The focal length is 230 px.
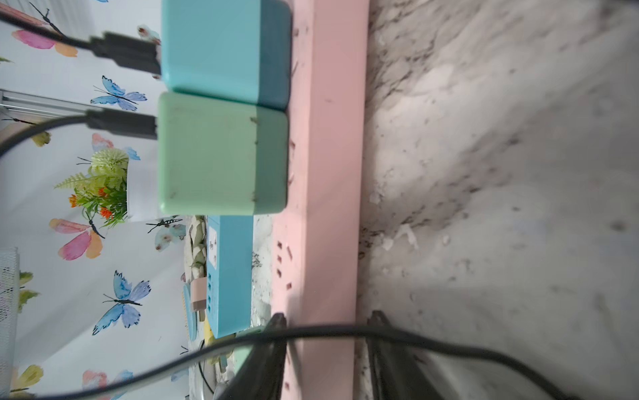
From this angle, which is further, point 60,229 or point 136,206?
point 60,229

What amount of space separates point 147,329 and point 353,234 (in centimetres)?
78.5

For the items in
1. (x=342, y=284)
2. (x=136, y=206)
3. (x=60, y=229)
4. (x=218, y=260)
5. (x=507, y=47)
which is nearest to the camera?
(x=507, y=47)

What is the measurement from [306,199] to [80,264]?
77.9cm

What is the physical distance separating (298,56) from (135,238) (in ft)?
2.489

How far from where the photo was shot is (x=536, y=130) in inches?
2.24

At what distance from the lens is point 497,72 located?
63 millimetres

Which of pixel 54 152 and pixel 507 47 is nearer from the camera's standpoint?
pixel 507 47

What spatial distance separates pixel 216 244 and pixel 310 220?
0.161 metres

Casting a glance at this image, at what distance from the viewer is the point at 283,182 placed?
8.8 cm

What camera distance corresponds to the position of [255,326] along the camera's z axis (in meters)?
0.211

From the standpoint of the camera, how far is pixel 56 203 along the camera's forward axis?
556mm

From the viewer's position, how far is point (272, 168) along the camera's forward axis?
3.33 inches

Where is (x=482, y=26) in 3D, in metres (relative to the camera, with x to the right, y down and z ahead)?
(0.049, -0.048, 0.066)

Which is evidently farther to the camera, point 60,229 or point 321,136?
point 60,229

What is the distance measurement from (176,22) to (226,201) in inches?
2.01

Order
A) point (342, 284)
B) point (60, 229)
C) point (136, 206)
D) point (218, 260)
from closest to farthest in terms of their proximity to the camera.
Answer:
point (342, 284) → point (218, 260) → point (136, 206) → point (60, 229)

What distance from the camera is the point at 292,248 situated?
0.087 m

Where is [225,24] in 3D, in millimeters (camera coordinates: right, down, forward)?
(-30, -52, 71)

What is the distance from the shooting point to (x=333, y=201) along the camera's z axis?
8.4cm

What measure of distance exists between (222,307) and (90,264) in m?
0.618

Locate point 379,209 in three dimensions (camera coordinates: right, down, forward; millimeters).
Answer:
(26, 4, 96)

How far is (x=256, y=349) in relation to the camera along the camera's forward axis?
0.071 m
